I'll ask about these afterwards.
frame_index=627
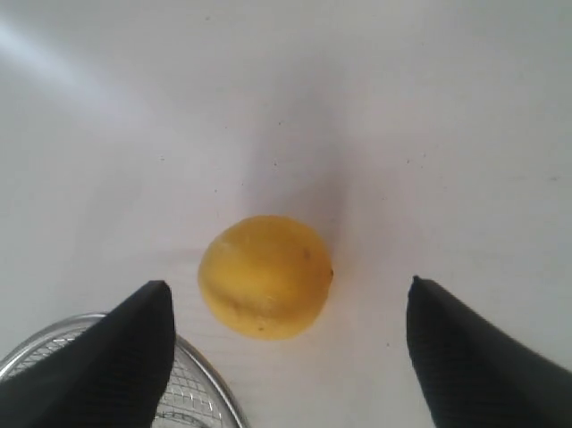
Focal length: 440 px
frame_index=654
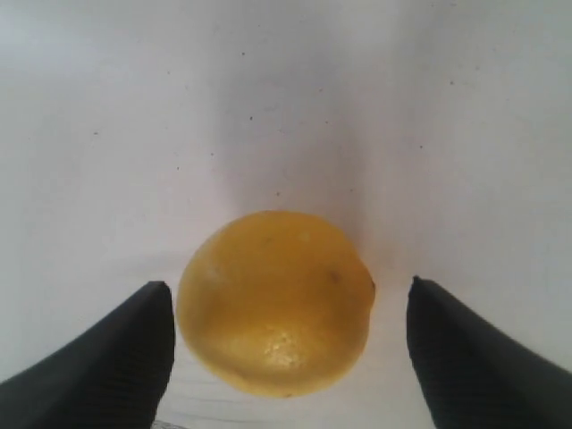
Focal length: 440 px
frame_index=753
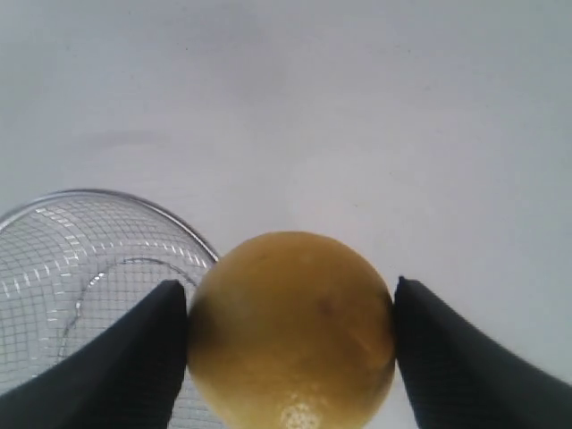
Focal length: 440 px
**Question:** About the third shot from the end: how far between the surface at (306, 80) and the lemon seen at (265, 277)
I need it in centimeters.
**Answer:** 13.9

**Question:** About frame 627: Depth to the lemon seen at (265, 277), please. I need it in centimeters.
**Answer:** 17.7

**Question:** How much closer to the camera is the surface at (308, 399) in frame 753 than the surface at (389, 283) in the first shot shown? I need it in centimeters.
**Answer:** 11.0

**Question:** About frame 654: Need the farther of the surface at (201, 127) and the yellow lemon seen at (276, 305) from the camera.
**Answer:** surface at (201, 127)

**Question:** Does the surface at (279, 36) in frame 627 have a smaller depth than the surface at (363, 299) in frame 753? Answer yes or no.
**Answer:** No.

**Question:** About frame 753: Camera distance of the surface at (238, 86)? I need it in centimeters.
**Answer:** 28.6

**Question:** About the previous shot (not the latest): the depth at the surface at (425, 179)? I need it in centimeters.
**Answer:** 15.4

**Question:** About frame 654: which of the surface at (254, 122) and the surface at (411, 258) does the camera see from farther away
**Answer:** surface at (254, 122)

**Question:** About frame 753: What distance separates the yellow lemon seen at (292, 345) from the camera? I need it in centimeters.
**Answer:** 10.2

